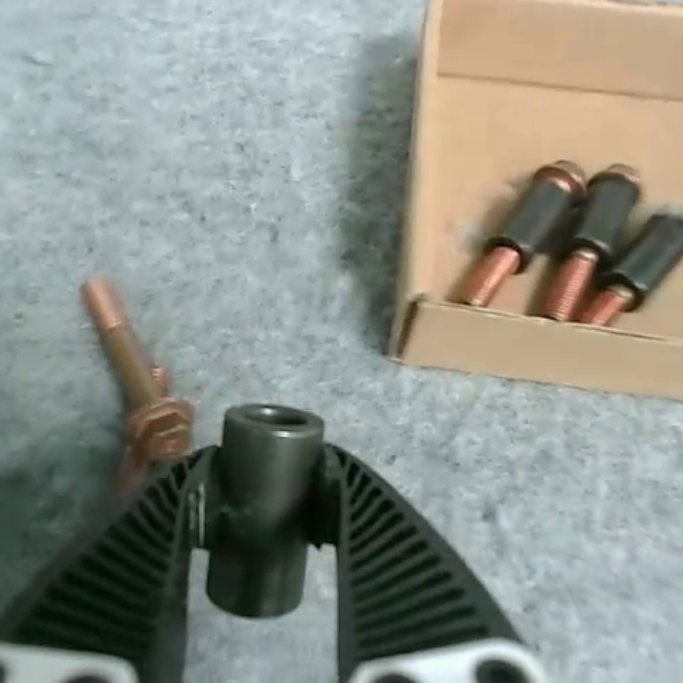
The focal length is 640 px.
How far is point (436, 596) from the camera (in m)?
0.085
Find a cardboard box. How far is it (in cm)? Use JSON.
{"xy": [528, 84], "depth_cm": 28.6}
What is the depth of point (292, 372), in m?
0.212
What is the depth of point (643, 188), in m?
0.258
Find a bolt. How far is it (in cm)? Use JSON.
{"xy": [541, 212], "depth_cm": 22.9}
